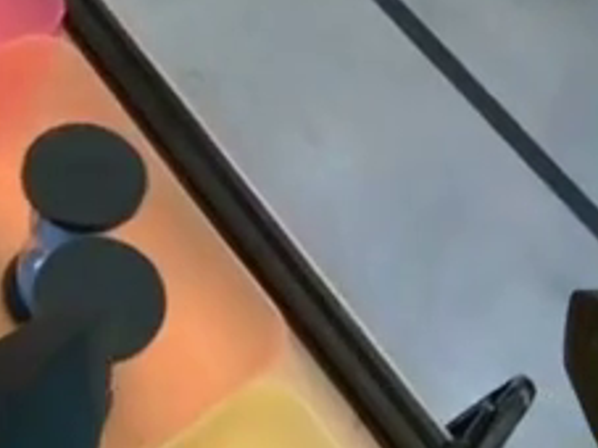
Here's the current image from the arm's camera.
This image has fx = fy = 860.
Q: distance between pixel (346, 85) and pixel (254, 314)? [metres] Tell me briefly.
1.4 meters
Range to pixel (167, 393)? [metres] Tell me briefly.
0.4 meters, roughly.
Estimate the camera's range to pixel (254, 314). [metres] Tell me briefly.
Estimated at 0.4 meters.
Please tell me the depth of pixel (407, 19) as seen from the camera. [metres] Tell me briefly.
1.9 meters from the camera.
Length of the straight line joining pixel (562, 69) and pixel (407, 19)? [metres] Tell me briefly.
Around 0.4 meters, point to point.
I'd like the distance from the camera to pixel (430, 3). [metres] Answer in a sentence.
Its depth is about 2.0 meters.
What's the distance to pixel (346, 85) from the camera position? [metres] Answer in a sentence.
The camera is 1.8 meters from pixel (346, 85).
